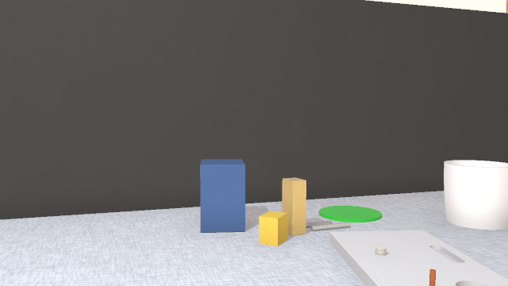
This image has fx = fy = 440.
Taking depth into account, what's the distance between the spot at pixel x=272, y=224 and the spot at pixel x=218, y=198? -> 89 millimetres.
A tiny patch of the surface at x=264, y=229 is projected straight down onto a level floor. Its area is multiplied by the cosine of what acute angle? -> 90 deg.
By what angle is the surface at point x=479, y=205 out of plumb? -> 5 deg.
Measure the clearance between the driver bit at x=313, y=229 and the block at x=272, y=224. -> 49 millimetres.
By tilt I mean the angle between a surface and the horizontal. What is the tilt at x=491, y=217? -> 84 deg.
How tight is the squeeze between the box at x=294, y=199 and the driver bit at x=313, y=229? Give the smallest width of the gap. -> 14 millimetres.
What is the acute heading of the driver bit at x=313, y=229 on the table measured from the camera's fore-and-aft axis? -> 69 deg.
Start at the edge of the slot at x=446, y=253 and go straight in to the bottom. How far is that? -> 5 millimetres.
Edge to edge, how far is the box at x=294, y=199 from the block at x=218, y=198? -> 48 millimetres.
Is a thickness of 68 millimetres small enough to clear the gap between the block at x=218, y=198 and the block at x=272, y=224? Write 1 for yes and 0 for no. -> 0
